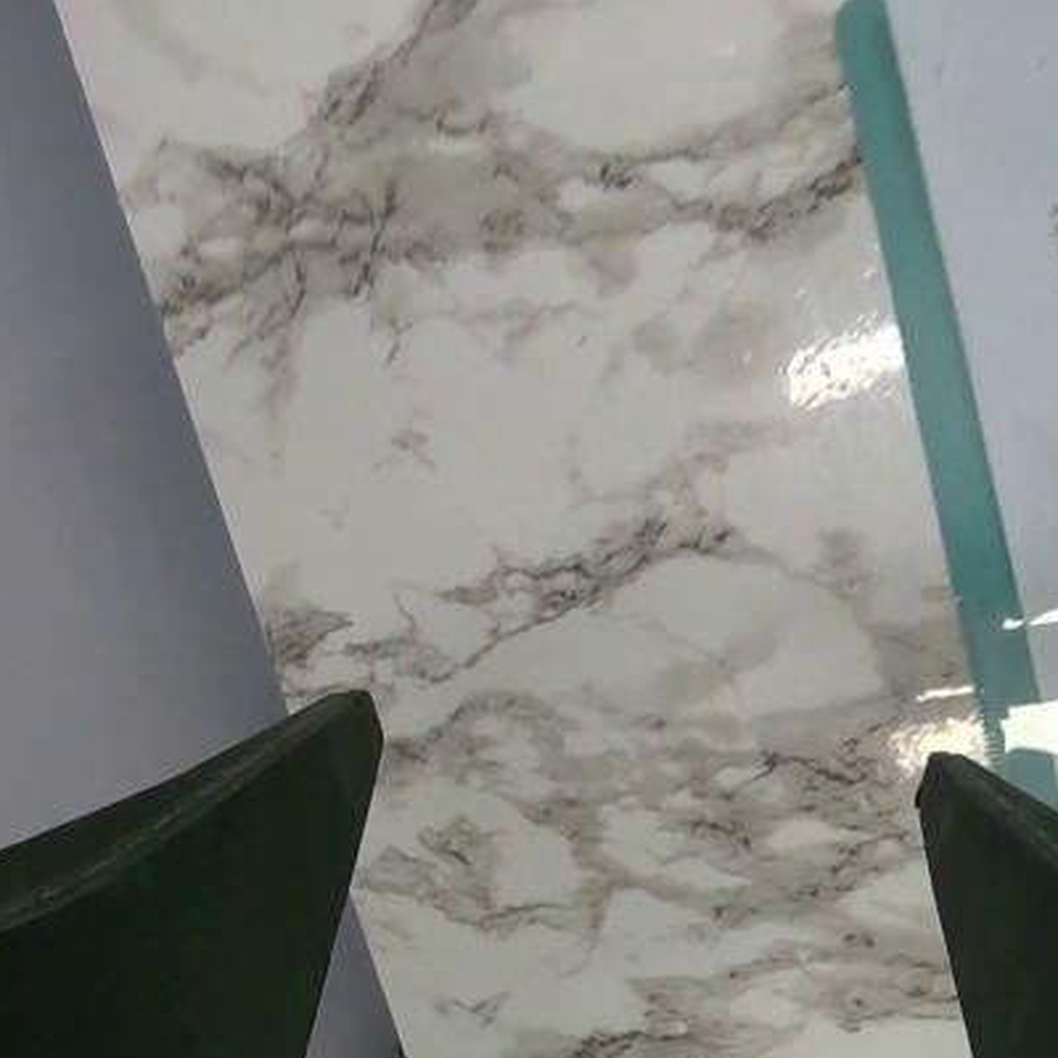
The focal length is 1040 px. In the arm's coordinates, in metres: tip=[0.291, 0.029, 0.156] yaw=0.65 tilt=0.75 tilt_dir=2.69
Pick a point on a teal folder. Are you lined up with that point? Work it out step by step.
Teal folder: pixel (969, 514)
Going straight down, the gripper lands at: (860, 606)
Offset right in the image ≈ 0.027 m
Offset up in the image ≈ 0.026 m
Image right, in the arm's axes = (cos(yaw), sin(yaw)) = (cos(0.65), sin(0.65)) = (0.796, 0.605)
Image up, in the arm's axes = (-sin(yaw), cos(yaw)) = (-0.605, 0.796)
Move = offset right × image right + offset up × image up = 0.027 × (0.796, 0.605) + 0.026 × (-0.605, 0.796) = (0.006, 0.037) m
Target = tip + move = (0.291, 0.029) + (0.006, 0.037) = (0.297, 0.066) m
Distance to move = √(0.006² + 0.037²) = 0.037 m
Lined up (within 0.02 m)? 0.037 ≥ 0.02, so no
